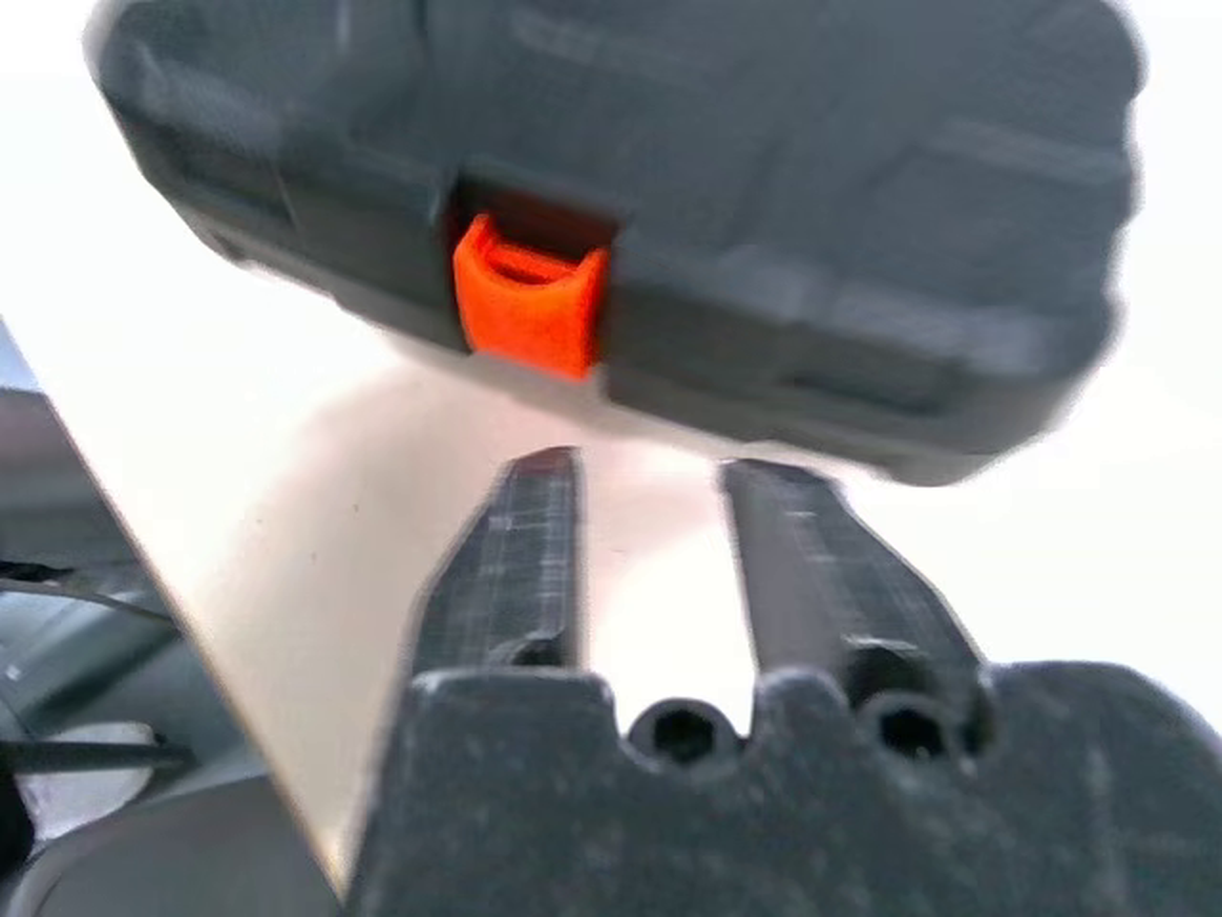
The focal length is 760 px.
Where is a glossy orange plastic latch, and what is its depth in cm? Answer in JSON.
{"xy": [527, 304], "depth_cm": 13.5}
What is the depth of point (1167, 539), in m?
0.174
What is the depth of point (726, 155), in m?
0.140
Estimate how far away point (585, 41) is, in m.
0.150
